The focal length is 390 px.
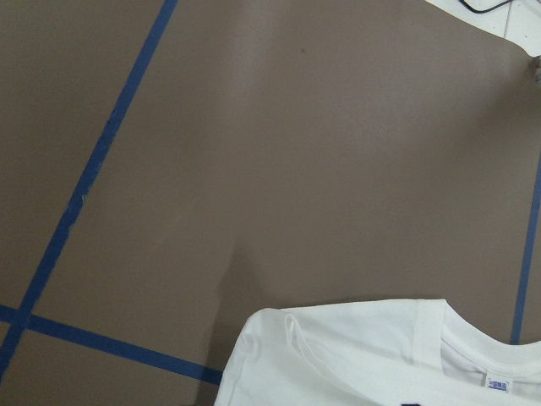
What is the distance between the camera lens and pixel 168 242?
0.30m

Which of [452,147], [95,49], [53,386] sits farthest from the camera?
[452,147]

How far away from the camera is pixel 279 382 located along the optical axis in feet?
0.99

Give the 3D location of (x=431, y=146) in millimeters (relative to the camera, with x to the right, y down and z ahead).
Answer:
(153, -56, 376)

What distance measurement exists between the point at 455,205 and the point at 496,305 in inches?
3.96

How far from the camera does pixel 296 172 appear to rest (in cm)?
33.7

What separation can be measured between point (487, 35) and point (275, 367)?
0.40m

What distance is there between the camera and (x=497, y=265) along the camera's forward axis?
0.37 m

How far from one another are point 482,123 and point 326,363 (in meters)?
0.28

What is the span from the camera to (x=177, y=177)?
0.31m

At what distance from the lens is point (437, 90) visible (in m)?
0.39

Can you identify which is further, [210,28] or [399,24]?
[399,24]

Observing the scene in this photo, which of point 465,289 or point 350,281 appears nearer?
point 350,281

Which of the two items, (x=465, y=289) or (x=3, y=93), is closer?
(x=3, y=93)

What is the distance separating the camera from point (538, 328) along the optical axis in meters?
0.37

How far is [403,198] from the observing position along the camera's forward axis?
14.12 inches

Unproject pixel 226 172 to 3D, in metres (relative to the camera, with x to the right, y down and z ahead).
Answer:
(-0.037, -0.026, 0.321)

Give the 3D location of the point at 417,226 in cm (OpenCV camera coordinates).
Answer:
(13.3, 1.9, 35.7)

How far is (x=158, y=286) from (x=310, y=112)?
0.638 ft

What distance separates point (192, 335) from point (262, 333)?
2.11 inches

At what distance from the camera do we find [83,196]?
11.45 inches

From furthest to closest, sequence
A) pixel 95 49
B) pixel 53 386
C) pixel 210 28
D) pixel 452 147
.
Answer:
pixel 452 147 > pixel 210 28 > pixel 95 49 > pixel 53 386

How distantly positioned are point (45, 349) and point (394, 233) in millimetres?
287
